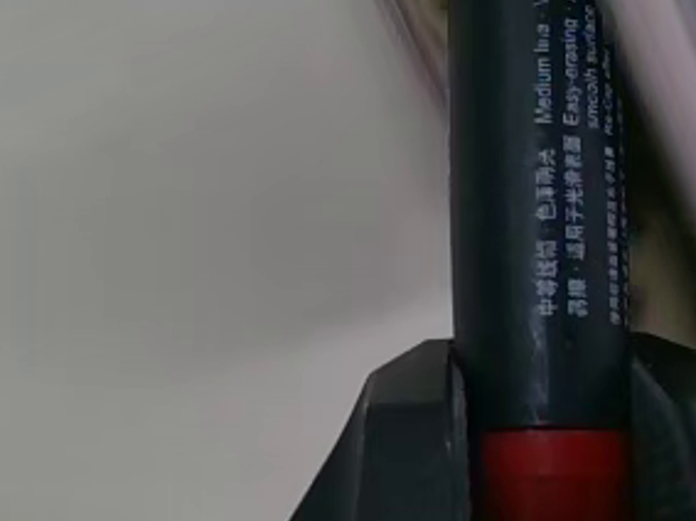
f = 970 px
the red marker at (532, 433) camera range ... 8.4 cm.
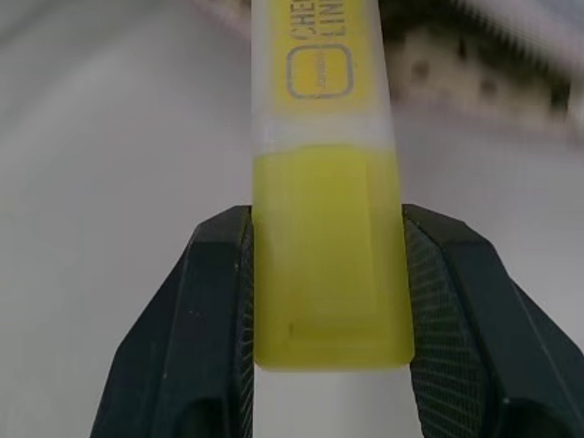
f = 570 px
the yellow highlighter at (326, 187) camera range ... 9.1 cm.
